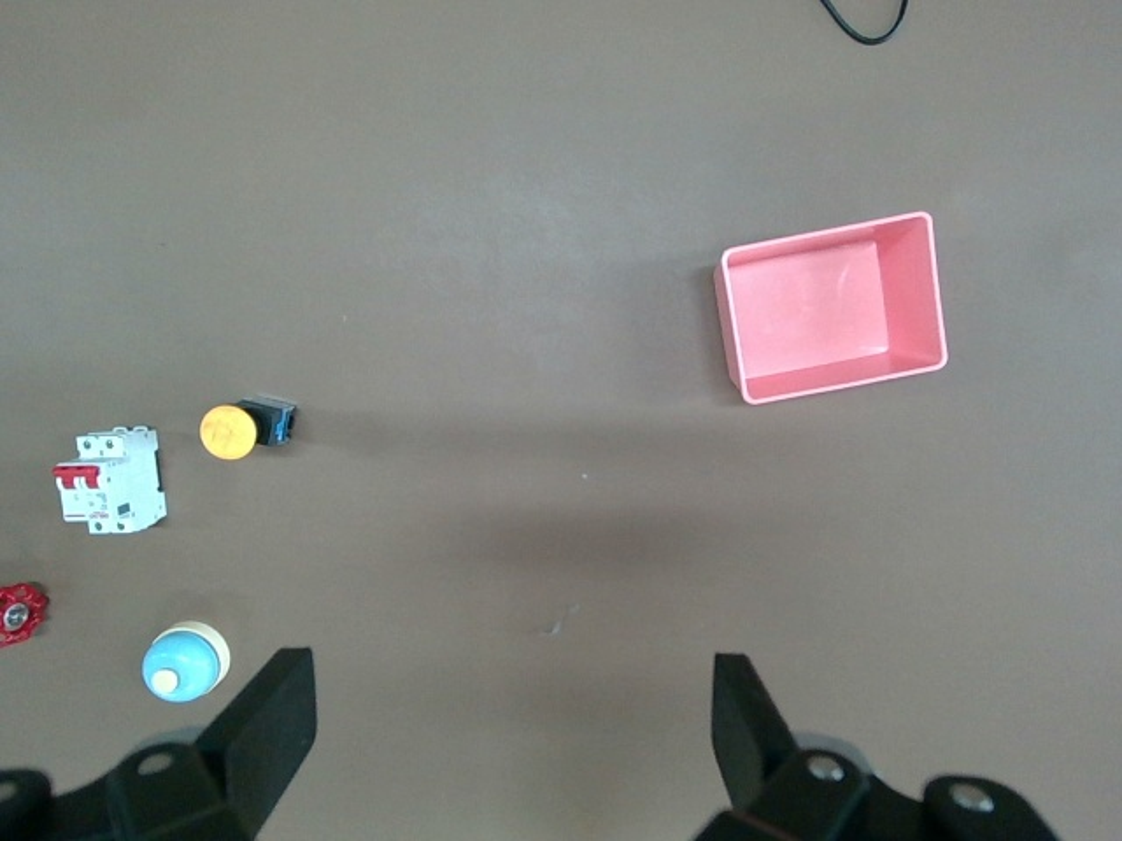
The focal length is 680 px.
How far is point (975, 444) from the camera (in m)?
0.548
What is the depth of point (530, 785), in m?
0.600
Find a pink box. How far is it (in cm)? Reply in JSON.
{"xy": [828, 310], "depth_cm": 53.0}
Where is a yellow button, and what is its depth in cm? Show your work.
Position in the image: (228, 430)
Opposite edges: (208, 412), (247, 451)
Span in pixels = √((247 − 208)² + (451 − 412)²) = 55 px
True span ≈ 3.9 cm
Distance from the camera = focal length × true span ÷ span in pixels = 680 × 3.9 ÷ 55 = 48.2 cm
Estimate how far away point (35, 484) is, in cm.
56.0
